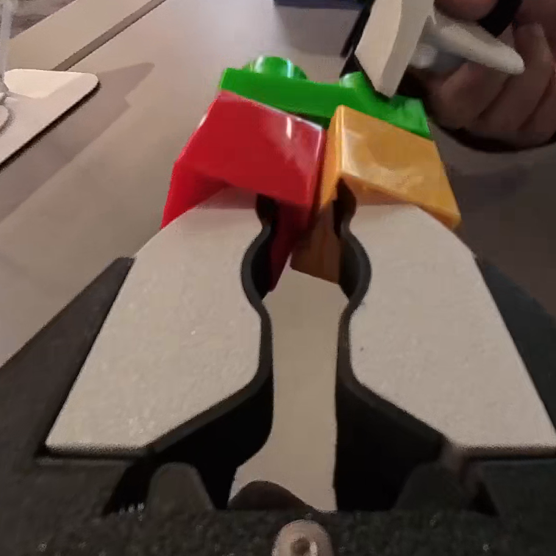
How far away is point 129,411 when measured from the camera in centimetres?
7.1

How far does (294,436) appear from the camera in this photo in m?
0.214

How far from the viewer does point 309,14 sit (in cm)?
46.8

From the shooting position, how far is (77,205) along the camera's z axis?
35.6 centimetres

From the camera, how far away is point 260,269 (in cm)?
10.1

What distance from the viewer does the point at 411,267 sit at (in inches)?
3.59

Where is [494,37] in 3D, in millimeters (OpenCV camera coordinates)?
(85, -95, 174)

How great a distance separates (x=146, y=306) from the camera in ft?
0.284

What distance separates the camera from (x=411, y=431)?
67 mm

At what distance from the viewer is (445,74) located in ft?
0.694
